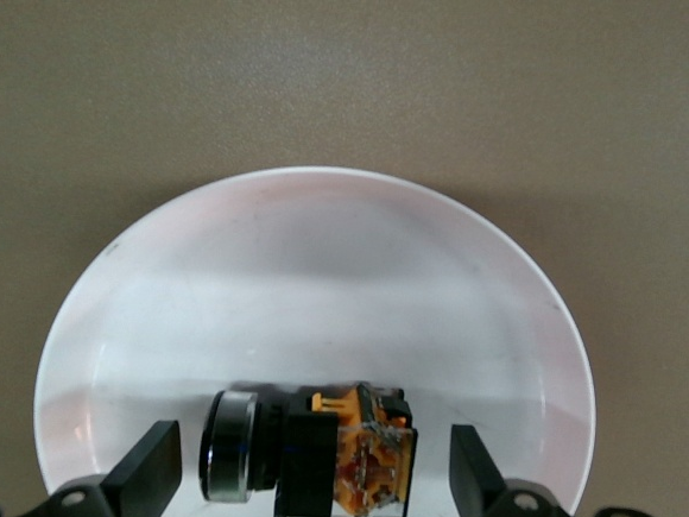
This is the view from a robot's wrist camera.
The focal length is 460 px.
(1) Give me the range from the camera to point (257,335).
A: 83 mm
B: 43 mm
C: 162 mm
D: 22 mm
Solution: C
(2) How far away from the viewer does point (440,168) sit?
A: 153 mm
B: 335 mm
Solution: A
(3) Depth ordering question: point (58,502) in front of point (557,491) relative to the camera?
A: No
B: Yes
Solution: B
